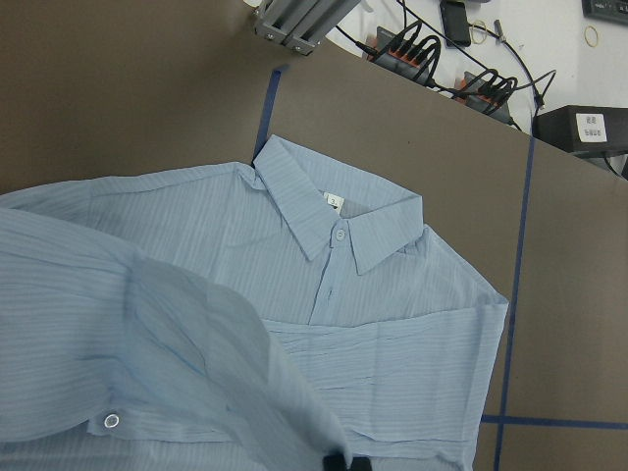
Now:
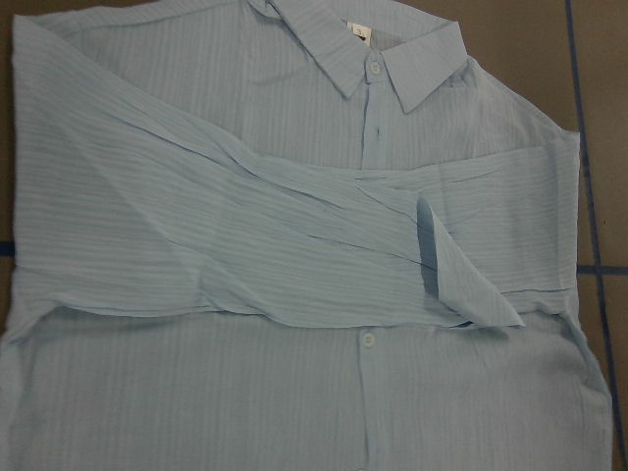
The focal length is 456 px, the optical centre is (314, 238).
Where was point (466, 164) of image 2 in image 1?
[403, 323]
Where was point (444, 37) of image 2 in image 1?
[406, 209]
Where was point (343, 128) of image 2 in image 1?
[301, 287]
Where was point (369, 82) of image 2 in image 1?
[332, 247]
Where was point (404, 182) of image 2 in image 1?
[345, 337]
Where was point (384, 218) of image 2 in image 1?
[320, 369]
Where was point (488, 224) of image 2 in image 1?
[411, 376]
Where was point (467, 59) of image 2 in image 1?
[423, 229]
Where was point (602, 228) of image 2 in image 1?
[513, 382]
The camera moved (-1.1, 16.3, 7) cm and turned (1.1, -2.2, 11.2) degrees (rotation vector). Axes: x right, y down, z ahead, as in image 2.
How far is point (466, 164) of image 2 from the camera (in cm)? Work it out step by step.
Match in image 1: (403, 323)
Lens distortion: small
Without the rotation = (403, 323) rotated by (-1.1, 2.2, -11.2) degrees = (437, 312)
Shift in y = 312 - 164 = 148 px
Pixels from centre = 312 - 238 = 74 px
Depth = (focal length · move down - pixels from centre · move ahead) / shift = (456 · 16.3 - 74 · 7) / 148 = (7432.8 - 518) / 148 = 6914.8 / 148 = 46.7 cm
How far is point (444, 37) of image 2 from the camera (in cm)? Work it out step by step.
Match in image 1: (406, 209)
Lens distortion: small
Without the rotation = (406, 209) rotated by (-1.1, 2.2, -11.2) degrees = (418, 198)
Shift in y = 198 - 37 = 161 px
Pixels from centre = 198 - 238 = -40 px
Depth = (focal length · move down - pixels from centre · move ahead) / shift = (456 · 16.3 - (-40) · 7) / 161 = (7432.8 - (-280)) / 161 = 7712.8 / 161 = 47.9 cm
